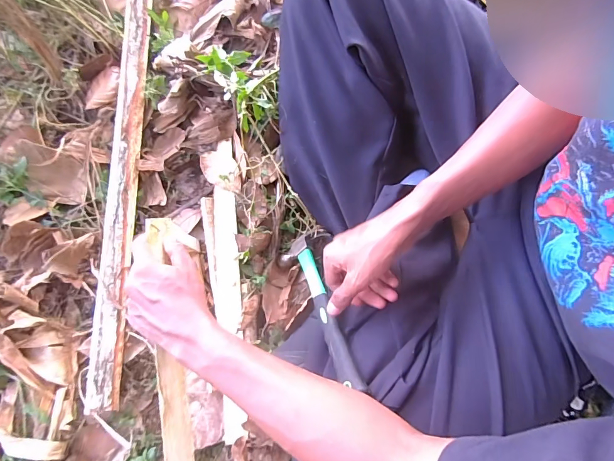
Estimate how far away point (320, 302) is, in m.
0.44
